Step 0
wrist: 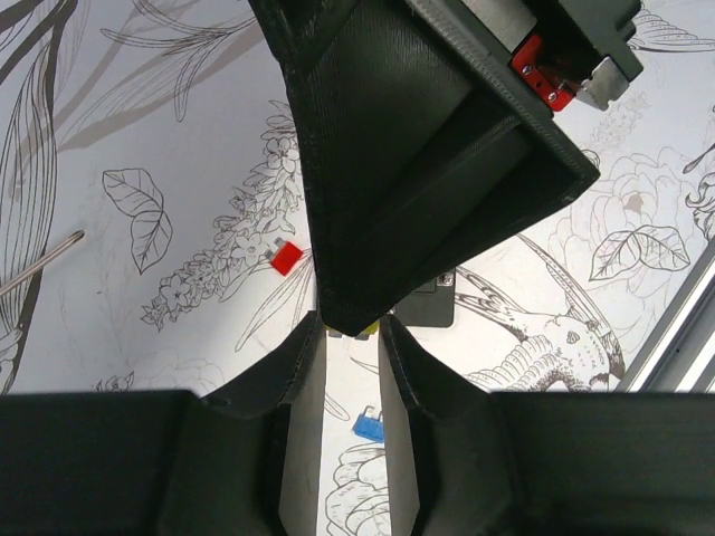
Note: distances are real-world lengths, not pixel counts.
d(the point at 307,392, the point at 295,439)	0.018 m.
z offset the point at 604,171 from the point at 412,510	0.204 m.
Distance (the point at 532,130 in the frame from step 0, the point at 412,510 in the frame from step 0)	0.072 m.
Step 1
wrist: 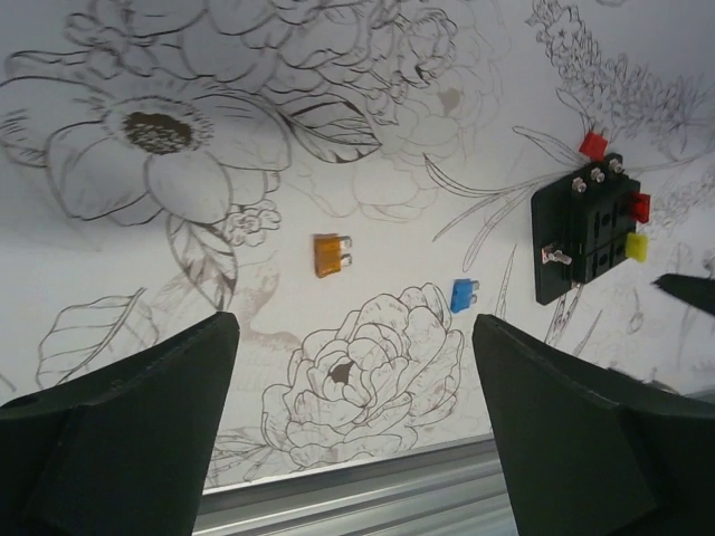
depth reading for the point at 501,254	0.265 m.
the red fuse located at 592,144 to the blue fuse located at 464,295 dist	0.117 m.
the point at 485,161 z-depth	0.231 m.
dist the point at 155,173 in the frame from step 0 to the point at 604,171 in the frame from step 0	0.281 m.
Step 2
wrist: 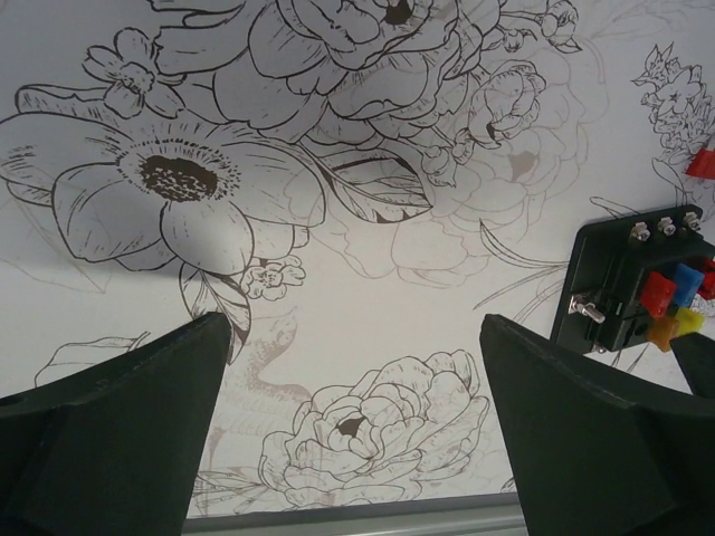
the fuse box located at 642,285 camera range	0.206 m.
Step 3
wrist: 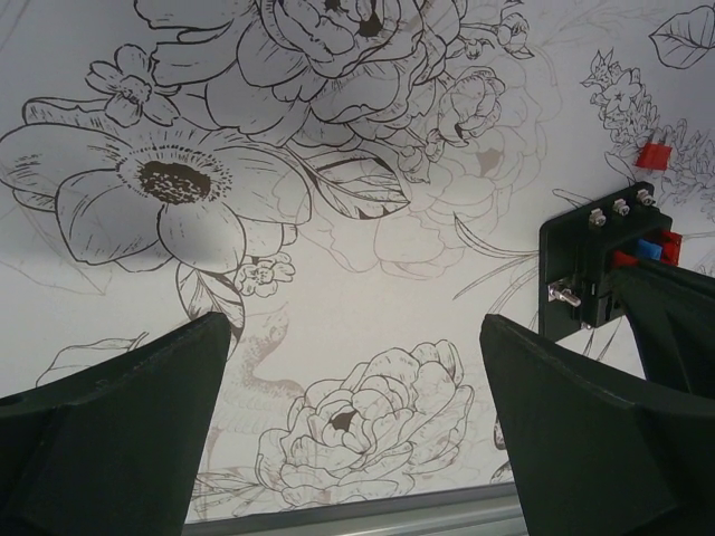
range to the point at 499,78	0.176 m.
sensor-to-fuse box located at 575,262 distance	0.237 m.
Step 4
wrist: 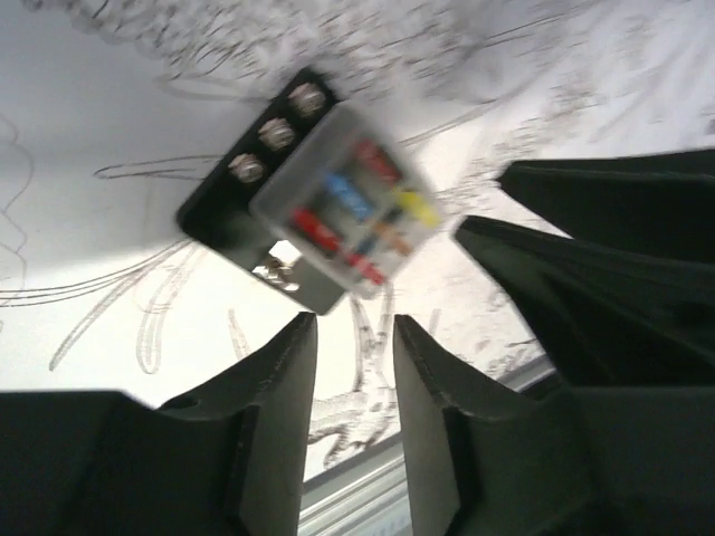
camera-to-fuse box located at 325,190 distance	0.139 m.
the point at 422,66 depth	0.169 m.
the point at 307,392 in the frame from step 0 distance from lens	0.081 m.
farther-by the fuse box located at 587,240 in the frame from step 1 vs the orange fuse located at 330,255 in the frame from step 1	0.054 m.
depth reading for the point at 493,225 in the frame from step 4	0.143 m.
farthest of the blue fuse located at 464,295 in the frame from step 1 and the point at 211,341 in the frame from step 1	The blue fuse located at 464,295 in the frame from step 1.
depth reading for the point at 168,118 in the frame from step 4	0.130 m.
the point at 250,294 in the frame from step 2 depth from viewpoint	0.172 m.
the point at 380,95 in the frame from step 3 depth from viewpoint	0.163 m.
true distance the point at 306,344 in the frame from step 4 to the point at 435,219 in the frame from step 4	0.078 m.
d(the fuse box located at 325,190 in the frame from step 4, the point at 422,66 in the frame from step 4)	0.072 m.
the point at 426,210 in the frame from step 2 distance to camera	0.175 m.
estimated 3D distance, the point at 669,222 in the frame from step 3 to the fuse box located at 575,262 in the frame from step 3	0.051 m.
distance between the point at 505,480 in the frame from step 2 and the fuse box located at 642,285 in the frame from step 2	0.185 m.
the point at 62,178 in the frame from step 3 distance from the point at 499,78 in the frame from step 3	0.165 m.
